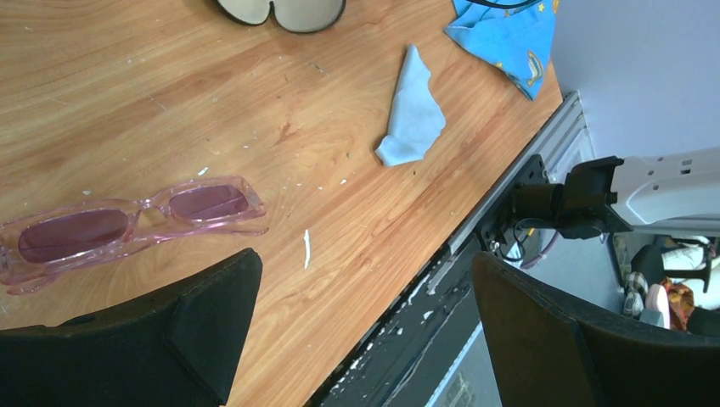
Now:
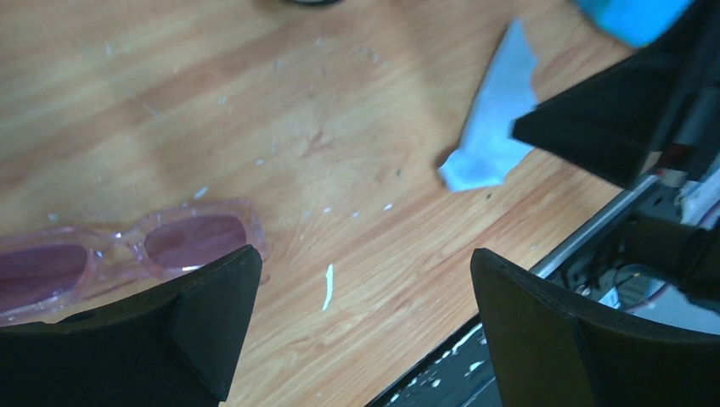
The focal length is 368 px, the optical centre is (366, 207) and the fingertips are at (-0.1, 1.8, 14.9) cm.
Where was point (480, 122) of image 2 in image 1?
[400, 115]
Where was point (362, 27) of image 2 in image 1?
[310, 48]
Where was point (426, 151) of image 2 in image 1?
[365, 138]
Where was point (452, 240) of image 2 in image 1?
[394, 208]
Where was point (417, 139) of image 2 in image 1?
[357, 129]
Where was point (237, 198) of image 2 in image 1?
[231, 175]
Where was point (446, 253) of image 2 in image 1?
[390, 218]
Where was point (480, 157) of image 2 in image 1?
[404, 140]
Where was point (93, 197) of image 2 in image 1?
[119, 175]
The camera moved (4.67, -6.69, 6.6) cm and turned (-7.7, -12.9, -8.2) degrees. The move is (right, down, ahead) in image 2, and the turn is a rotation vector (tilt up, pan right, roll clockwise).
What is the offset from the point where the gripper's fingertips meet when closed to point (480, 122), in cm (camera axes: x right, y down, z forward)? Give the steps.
Match in image 1: (400, 115)
Lens distortion: small
Corrected for the turn = (400, 115) rotated by (7.7, 12.9, 8.2) degrees = (508, 66)
Shift in y = 66 − 122 = -56 px
Pixels from centre = 66 − 207 = -141 px
Depth = (focal length × move down − pixels from centre × move ahead) ÷ shift = (368 × (-6.69) − (-141) × 6.6) ÷ (-56) = (-2461.92 − (-930.6)) ÷ (-56) = -1531.32 ÷ (-56) = 27.3 cm
Right of the camera = (x − centre x) × depth ÷ focal length = (480 − 366) × 27.3 ÷ 368 = 8.5 cm
Down from the camera = (y − centre y) × depth ÷ focal length = (122 − 207) × 27.3 ÷ 368 = -6.3 cm
From the fingertips = (right, down, depth) − fingertips = (8.5, -6.3, 27.3) − (-0.1, 1.8, 14.9) = (8.6, -8.1, 12.4) cm
Would the fingertips close on that exact spot? no
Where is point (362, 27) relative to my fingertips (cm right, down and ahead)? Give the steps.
Match in image 1: (310, 48)
Lens distortion: small
Corrected for the turn = (310, 48) rotated by (7.7, 12.9, 8.2) degrees = (421, -15)
Shift in x = 421 − 362 = 59 px
Pixels from centre = 421 − 366 = 55 px
Depth = (focal length × move right − pixels from centre × move ahead) ÷ shift = (368 × 4.67 − 55 × 6.6) ÷ 59 = (1718.56 − 363) ÷ 59 = 1355.56 ÷ 59 = 23.0 cm
Right of the camera = (x − centre x) × depth ÷ focal length = (362 − 366) × 23.0 ÷ 368 = -0.2 cm
Down from the camera = (y − centre y) × depth ÷ focal length = (27 − 207) × 23.0 ÷ 368 = -11.2 cm
From the fingertips = (right, down, depth) − fingertips = (-0.2, -11.2, 23.0) − (-0.1, 1.8, 14.9) = (-0.1, -13.0, 8.1) cm
Would the fingertips close on that exact spot? no
